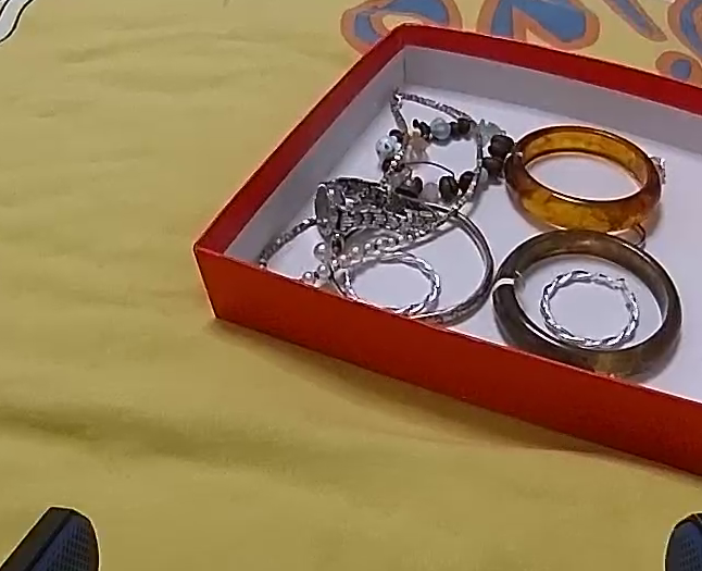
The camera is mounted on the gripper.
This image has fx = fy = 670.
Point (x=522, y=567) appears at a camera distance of 177 mm.
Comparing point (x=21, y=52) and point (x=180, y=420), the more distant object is point (x=21, y=52).
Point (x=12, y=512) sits 198 mm from the camera.
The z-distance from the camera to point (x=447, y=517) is 192 mm.
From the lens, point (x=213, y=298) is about 255 mm away.
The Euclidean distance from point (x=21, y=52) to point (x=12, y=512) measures 388 mm.
